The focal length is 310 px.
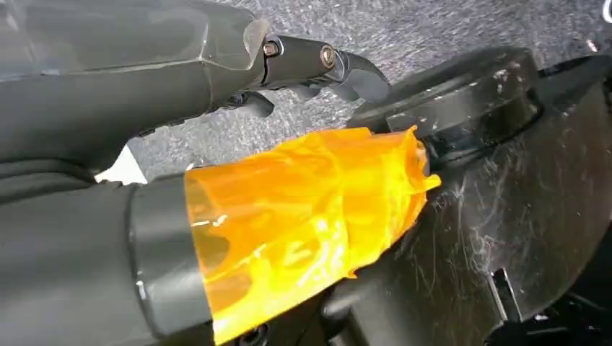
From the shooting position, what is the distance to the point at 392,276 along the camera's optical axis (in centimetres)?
11.5

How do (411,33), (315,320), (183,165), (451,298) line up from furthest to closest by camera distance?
(183,165)
(411,33)
(451,298)
(315,320)

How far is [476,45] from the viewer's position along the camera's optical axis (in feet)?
1.955

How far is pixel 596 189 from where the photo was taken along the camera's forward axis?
0.606 ft

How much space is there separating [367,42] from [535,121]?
58.3 centimetres

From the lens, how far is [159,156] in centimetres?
112.2

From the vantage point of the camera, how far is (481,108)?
15.2cm

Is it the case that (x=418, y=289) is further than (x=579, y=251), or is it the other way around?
(x=579, y=251)

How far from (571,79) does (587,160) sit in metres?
0.066

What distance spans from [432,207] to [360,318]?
0.063 metres

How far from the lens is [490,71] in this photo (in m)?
0.151

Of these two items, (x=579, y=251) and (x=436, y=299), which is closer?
(x=436, y=299)

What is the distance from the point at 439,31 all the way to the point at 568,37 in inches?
8.38

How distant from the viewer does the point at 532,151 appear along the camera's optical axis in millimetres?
154

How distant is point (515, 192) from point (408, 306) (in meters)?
0.083

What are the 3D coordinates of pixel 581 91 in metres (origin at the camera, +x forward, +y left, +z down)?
(0.189, -0.167, -0.052)

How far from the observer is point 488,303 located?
15.7 centimetres

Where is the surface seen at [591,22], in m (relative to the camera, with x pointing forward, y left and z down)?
(0.516, -0.472, -0.256)

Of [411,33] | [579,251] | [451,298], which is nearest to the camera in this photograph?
[451,298]

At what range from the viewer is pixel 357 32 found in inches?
26.91

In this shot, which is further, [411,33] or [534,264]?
[411,33]

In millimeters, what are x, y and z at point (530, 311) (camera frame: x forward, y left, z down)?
(160, -114, 71)

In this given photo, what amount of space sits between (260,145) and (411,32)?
19.73 inches
